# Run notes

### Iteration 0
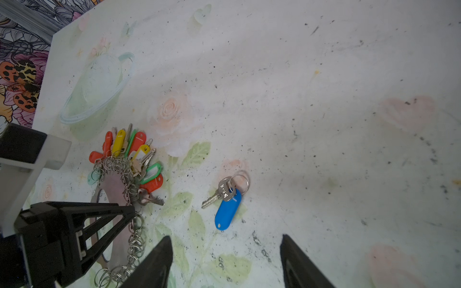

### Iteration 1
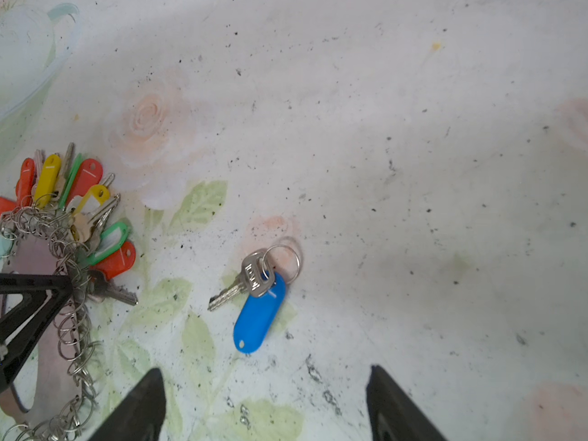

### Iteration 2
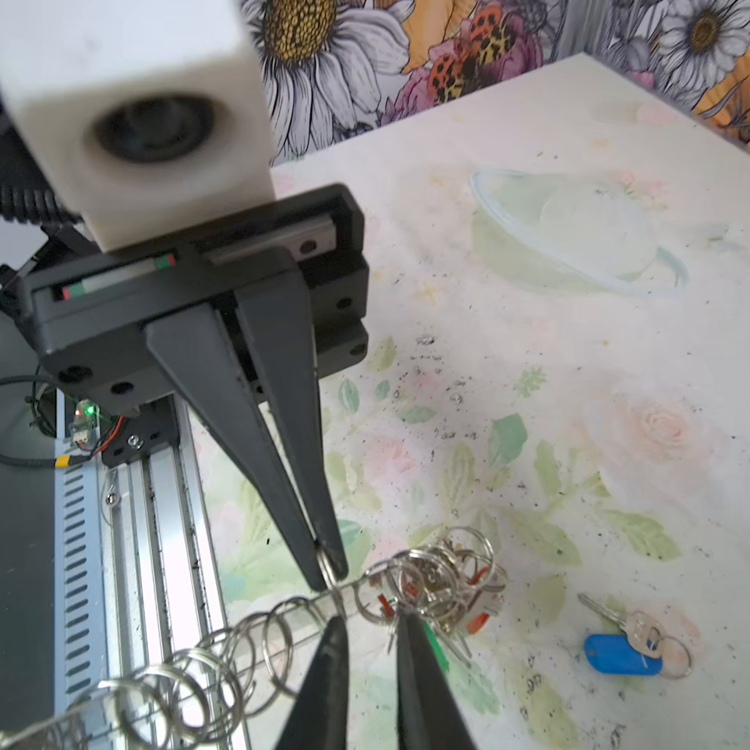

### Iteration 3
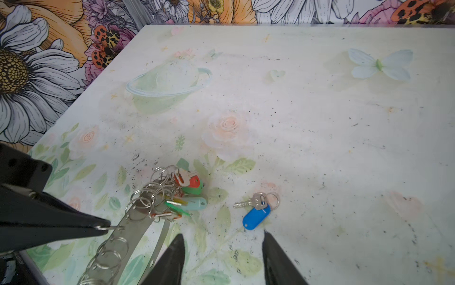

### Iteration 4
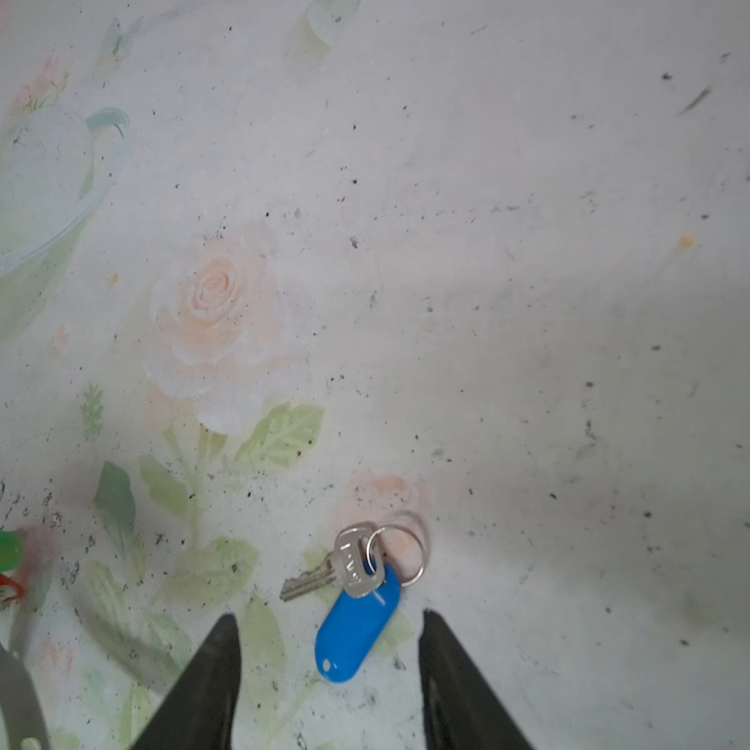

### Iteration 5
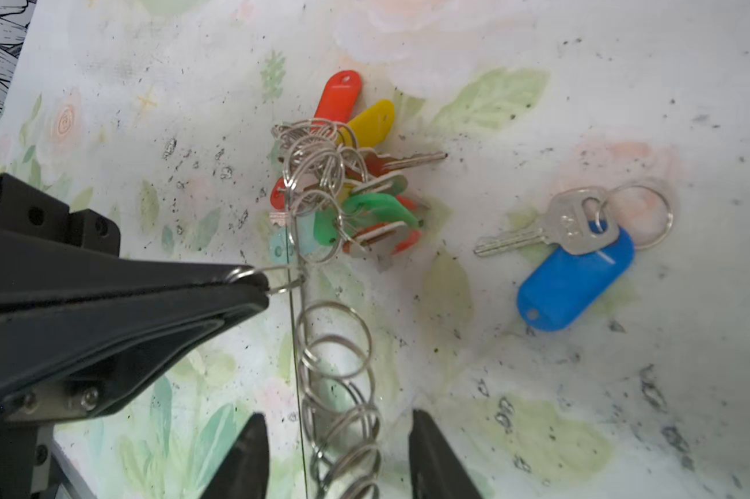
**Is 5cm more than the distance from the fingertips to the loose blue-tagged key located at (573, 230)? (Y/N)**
N

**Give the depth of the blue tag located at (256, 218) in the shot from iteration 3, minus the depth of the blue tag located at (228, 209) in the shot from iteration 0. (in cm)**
4.8cm

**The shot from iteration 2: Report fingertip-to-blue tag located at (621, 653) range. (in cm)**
26.7cm

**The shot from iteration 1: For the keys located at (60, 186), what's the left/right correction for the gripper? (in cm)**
left 18.2cm

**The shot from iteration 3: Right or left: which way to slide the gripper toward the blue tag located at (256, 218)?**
right

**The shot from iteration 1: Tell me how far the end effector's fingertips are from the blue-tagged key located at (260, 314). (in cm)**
8.8cm

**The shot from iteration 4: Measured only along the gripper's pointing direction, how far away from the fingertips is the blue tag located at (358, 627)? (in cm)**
4.9cm

